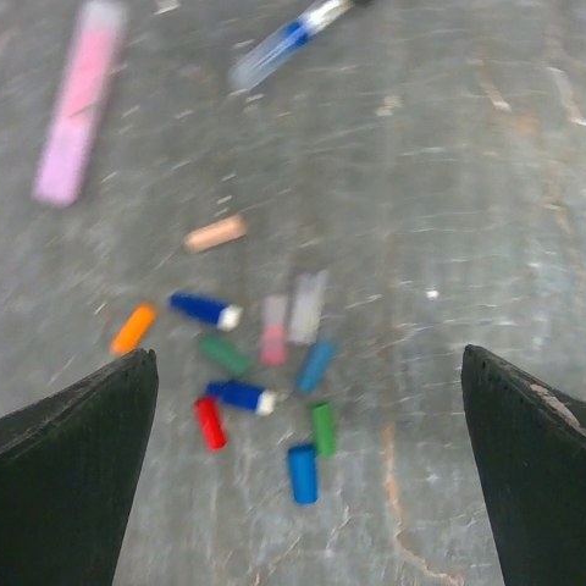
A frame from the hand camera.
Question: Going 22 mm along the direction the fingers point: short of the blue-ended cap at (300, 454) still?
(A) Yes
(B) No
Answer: A

